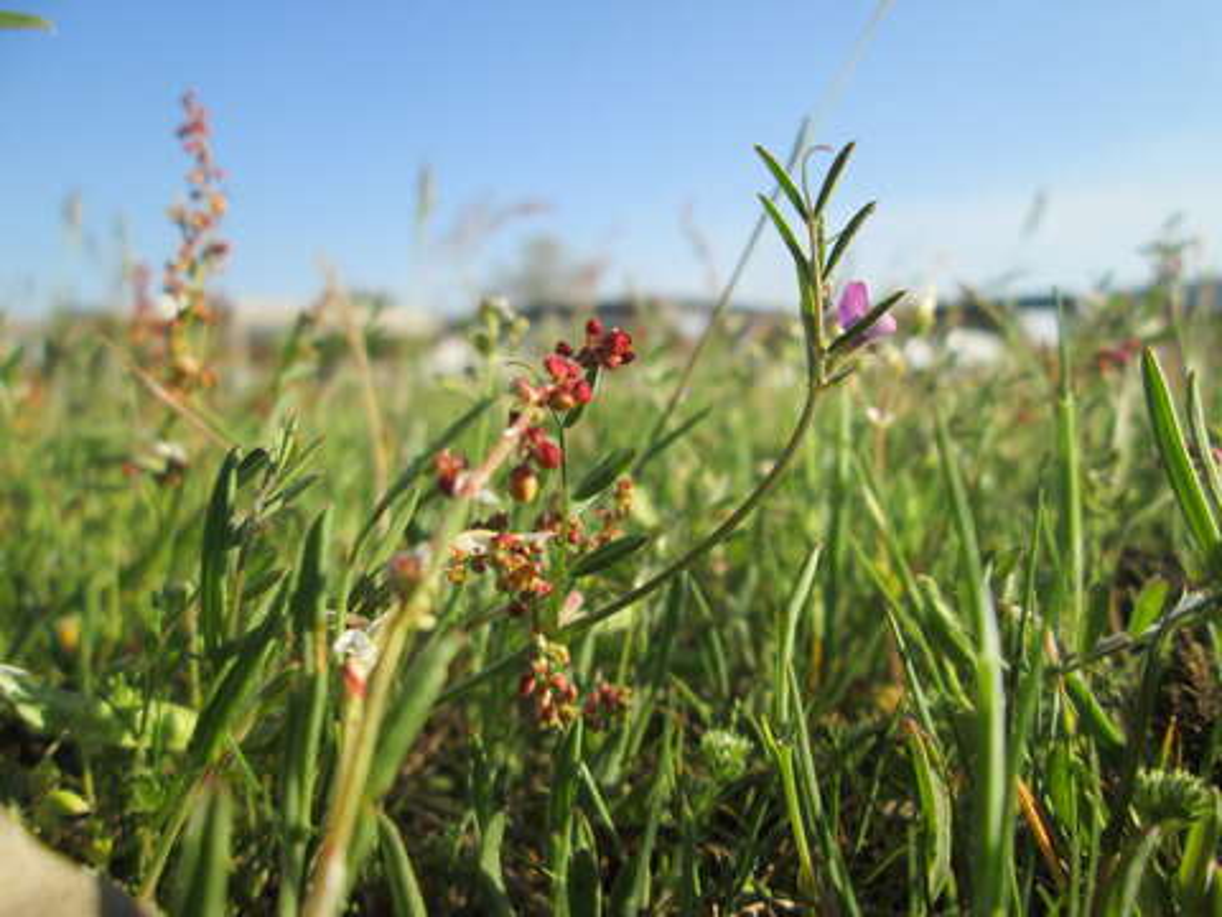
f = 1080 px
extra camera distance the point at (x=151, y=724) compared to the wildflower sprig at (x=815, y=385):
2.1 inches
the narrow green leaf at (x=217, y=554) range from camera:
8.0 inches
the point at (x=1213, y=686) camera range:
9.3 inches
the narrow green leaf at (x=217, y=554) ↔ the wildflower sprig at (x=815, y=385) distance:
4.6 inches
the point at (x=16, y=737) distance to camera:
10.8 inches
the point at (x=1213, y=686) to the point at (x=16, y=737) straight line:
11.3 inches
